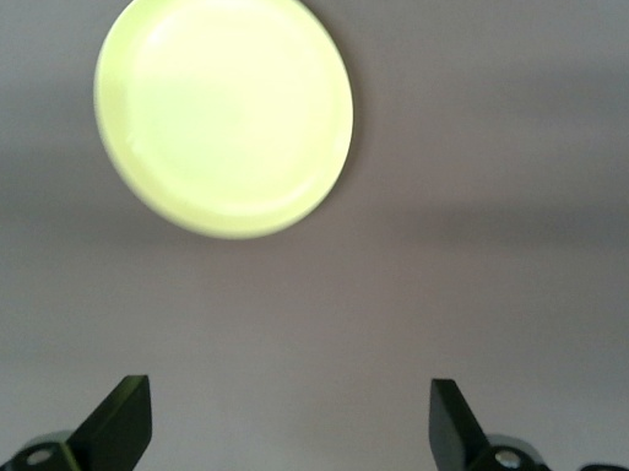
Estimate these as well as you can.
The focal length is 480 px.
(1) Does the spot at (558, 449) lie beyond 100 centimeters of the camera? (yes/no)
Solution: No
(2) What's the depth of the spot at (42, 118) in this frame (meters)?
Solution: 0.370 meters
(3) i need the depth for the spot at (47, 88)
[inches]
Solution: 14.1 inches
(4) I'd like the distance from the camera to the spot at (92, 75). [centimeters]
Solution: 35.0 centimeters
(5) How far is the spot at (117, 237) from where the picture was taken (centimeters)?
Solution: 40.8 centimeters
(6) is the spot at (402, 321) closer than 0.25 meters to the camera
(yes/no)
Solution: No
